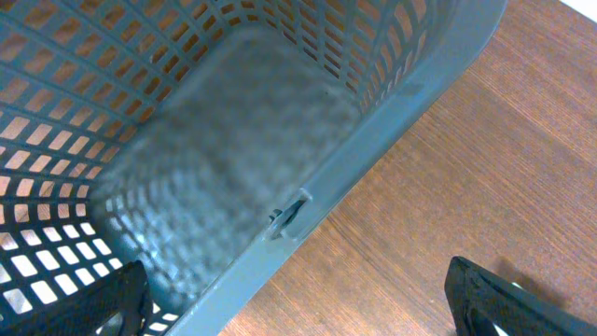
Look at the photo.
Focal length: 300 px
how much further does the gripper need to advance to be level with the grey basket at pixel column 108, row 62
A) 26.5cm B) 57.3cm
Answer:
A)
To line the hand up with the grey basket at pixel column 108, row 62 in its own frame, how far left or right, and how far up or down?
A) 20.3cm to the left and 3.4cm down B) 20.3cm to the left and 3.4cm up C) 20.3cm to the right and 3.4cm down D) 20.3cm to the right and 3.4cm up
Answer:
B)
